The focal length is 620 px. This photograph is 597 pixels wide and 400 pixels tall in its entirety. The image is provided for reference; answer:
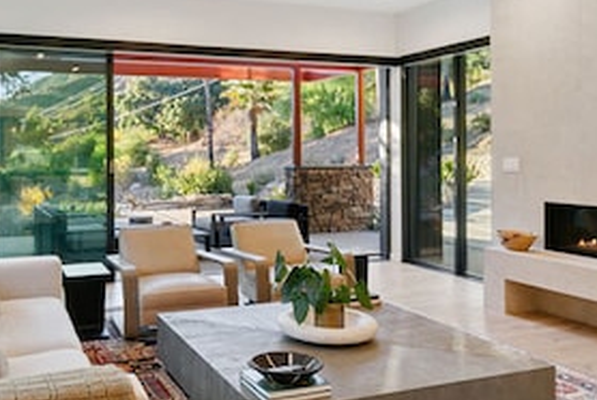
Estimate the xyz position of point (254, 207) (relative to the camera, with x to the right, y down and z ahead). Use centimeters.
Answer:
(-67, 9, 867)

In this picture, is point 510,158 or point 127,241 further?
point 510,158

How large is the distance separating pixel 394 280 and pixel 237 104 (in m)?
7.84

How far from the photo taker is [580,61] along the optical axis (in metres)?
4.95

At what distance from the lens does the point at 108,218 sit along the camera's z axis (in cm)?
589

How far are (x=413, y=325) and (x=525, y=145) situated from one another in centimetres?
261

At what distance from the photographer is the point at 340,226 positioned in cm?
1099

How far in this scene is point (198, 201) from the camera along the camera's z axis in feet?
39.7

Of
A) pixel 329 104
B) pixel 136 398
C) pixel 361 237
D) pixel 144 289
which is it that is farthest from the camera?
pixel 329 104

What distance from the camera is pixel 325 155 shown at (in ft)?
43.0

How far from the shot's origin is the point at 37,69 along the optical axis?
5.51m

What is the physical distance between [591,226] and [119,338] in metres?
3.61

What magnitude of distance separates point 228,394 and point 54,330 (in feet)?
3.13

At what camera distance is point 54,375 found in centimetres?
170

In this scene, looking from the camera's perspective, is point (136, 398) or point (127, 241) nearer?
point (136, 398)

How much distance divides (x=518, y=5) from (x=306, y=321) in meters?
3.67

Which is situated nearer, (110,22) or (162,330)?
(162,330)

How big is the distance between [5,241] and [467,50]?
4872 mm

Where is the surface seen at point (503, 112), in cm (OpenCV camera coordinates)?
(170, -76, 558)

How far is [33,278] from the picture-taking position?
139 inches

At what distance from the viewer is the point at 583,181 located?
5.01 m

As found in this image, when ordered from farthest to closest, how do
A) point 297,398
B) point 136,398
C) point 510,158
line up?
point 510,158 → point 297,398 → point 136,398

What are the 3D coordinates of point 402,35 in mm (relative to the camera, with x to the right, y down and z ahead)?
(1147, -1905, 7246)
